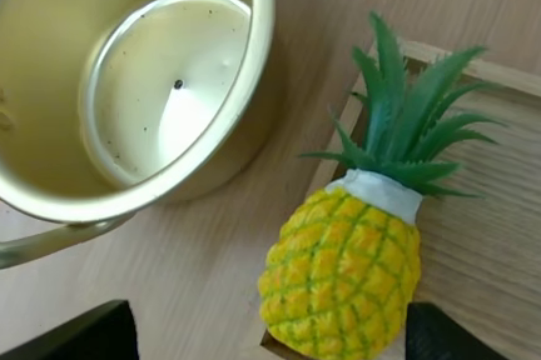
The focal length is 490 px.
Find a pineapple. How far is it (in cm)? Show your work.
Pixel: (337, 285)
Opposite edges: (306, 353), (441, 60)
Span in the image = sqrt((441 - 306)**2 + (353 - 60)**2) = 323 px
Real span ~ 11.8 cm
Depth = focal length * real span / span in the image = 490 * 11.8 / 323 = 17.9 cm
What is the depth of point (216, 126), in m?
0.186
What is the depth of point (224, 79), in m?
0.267
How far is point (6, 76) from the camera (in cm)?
24.5
